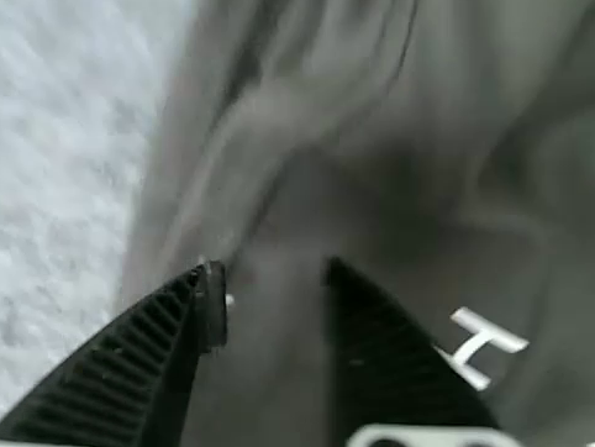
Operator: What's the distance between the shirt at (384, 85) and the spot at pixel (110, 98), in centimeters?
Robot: about 6.6 cm
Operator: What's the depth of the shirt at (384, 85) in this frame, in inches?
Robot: about 5.2 in
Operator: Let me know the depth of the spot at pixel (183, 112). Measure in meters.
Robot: about 0.132 m
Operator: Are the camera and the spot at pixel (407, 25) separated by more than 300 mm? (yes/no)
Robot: no
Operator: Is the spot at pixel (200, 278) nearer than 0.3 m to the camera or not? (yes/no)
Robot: yes
